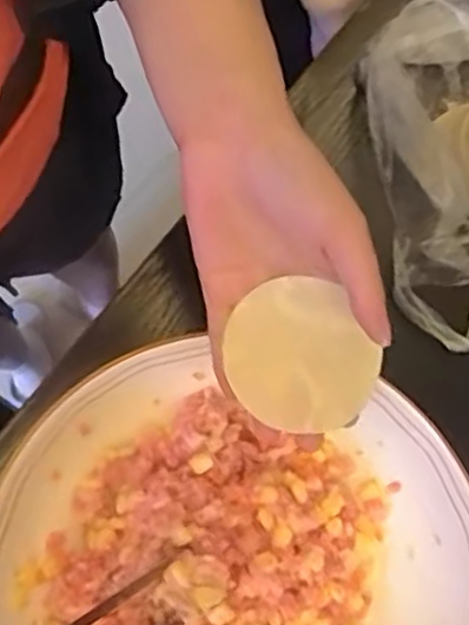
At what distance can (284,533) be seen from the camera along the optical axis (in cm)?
41.6

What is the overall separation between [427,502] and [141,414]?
16.7 cm

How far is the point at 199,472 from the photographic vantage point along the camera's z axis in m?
0.420

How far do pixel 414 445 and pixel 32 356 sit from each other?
2.833 ft

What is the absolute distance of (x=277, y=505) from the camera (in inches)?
16.29

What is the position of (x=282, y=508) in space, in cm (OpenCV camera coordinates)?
(2.5, 10.6, 41.4)

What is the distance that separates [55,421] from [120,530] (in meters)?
0.069

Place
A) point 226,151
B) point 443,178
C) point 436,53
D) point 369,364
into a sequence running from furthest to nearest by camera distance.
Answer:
point 436,53, point 443,178, point 369,364, point 226,151

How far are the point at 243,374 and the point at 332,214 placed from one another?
0.293ft

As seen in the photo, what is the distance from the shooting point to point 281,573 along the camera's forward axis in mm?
411

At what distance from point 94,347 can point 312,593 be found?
0.199 m

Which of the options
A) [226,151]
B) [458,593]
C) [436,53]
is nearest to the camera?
[226,151]

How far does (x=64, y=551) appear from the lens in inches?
16.59

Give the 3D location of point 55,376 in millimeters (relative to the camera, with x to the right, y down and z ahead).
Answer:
(-114, 41, 482)

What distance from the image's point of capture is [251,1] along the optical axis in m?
0.326

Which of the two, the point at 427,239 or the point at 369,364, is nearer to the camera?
the point at 369,364

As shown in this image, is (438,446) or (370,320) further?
(438,446)

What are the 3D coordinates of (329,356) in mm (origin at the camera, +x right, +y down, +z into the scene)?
(45, 21, 367)

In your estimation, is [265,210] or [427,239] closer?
[265,210]

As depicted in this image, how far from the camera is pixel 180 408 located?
444mm

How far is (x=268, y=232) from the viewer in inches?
13.37

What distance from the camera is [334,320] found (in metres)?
0.365

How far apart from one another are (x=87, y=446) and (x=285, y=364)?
0.432ft
